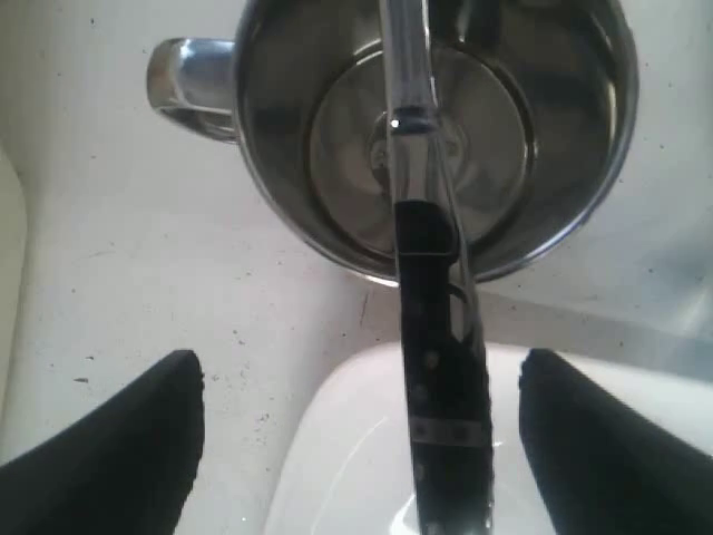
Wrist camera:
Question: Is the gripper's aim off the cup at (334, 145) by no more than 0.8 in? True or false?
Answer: false

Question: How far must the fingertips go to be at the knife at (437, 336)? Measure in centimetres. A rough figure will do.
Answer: 3

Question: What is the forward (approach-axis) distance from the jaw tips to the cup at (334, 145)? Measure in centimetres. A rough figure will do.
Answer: 9

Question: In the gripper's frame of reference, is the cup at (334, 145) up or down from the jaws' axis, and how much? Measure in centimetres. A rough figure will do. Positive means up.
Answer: 4

